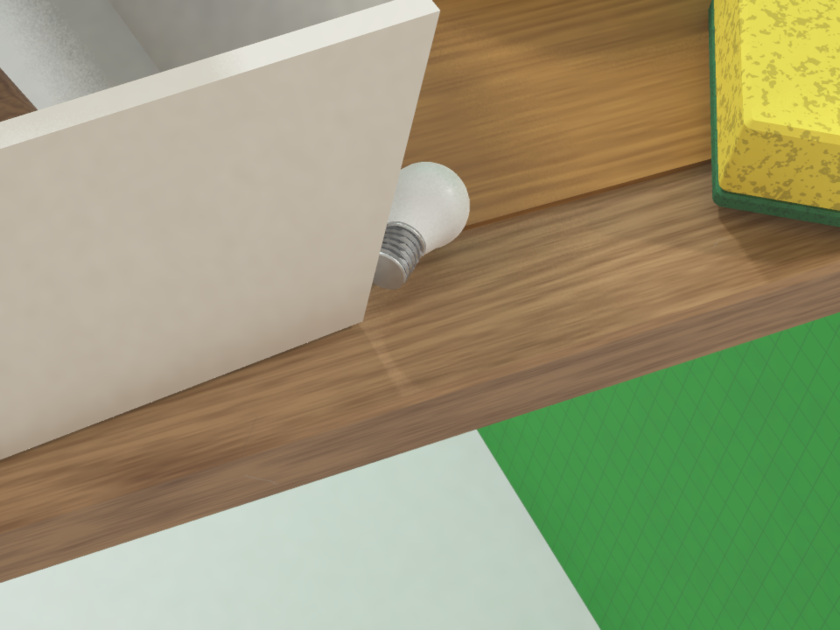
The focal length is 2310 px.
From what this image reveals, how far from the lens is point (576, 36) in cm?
74.3

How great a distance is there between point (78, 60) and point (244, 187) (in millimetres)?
143

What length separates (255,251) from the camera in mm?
594

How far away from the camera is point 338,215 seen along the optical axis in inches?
23.76

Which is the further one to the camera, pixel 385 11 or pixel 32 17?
pixel 32 17

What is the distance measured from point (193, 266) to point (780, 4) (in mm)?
228

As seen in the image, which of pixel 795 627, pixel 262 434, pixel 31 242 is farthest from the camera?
pixel 795 627

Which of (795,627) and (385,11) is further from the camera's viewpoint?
(795,627)

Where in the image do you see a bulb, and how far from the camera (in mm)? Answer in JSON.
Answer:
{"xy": [420, 220], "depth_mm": 652}

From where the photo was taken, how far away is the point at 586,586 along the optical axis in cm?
155.0

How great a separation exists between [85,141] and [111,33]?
0.187 metres

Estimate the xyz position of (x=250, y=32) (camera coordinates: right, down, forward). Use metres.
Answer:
(-0.046, -0.077, 0.635)

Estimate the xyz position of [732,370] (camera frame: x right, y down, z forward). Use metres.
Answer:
(0.178, 0.032, 1.318)

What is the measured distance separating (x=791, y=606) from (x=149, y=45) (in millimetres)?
741

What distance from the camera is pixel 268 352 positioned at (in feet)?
2.084

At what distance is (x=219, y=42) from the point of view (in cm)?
65.4

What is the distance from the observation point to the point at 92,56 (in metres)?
0.695

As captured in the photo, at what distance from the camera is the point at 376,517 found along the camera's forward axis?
1575mm
